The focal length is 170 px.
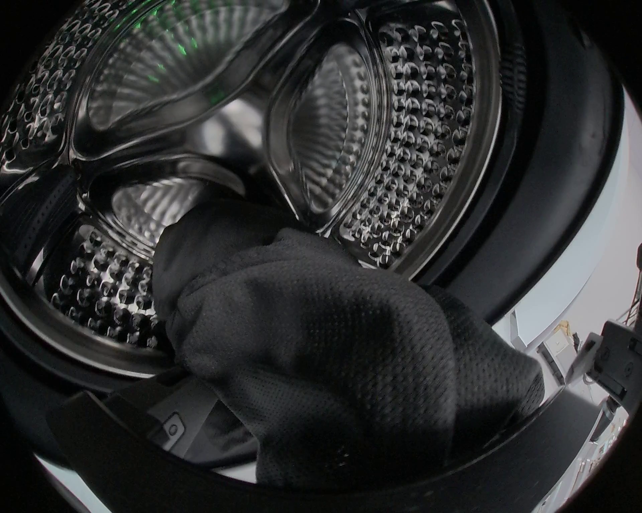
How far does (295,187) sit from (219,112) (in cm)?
15.0

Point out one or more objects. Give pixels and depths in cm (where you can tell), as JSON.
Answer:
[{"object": "drum", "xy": [407, 134], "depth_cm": 22.8}, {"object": "black mesh garment", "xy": [321, 347]}]

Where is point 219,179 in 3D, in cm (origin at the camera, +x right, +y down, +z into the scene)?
(-13.0, -9.9, 19.3)

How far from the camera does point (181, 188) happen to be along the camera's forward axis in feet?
0.597

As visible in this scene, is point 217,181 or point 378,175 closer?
point 217,181

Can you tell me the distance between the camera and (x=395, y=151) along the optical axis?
0.864 ft

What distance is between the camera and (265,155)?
0.644 feet

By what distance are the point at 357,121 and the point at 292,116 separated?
0.508 feet

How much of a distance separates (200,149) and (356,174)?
0.908 feet

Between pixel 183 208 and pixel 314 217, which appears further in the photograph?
pixel 314 217

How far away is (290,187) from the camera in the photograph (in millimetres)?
252

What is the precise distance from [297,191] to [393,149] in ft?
0.617

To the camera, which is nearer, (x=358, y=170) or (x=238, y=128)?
(x=238, y=128)

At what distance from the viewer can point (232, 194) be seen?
21.3 cm

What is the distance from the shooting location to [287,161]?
0.717ft

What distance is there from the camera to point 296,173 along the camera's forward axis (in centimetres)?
24.3

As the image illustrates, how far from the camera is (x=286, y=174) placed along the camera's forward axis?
0.231 metres

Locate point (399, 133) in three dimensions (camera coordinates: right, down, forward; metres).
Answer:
(0.134, -0.208, 0.241)
